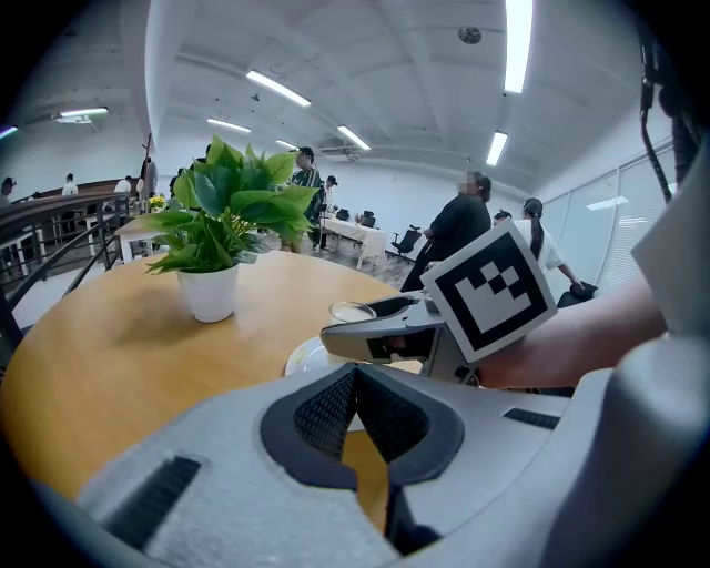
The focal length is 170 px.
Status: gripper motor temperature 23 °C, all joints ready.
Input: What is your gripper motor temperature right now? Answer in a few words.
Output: 23 °C
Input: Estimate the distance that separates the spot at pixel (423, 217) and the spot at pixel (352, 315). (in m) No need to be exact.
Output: 5.0
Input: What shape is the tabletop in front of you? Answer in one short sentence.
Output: The tabletop is round.
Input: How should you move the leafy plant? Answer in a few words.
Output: Grip the pot, keeping it upright.
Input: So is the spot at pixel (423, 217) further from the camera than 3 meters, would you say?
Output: yes
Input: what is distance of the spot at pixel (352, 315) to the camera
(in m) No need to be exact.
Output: 0.2
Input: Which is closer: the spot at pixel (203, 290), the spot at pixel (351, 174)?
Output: spot at pixel (203, 290)
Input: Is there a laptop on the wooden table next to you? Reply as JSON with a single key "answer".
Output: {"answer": "no"}
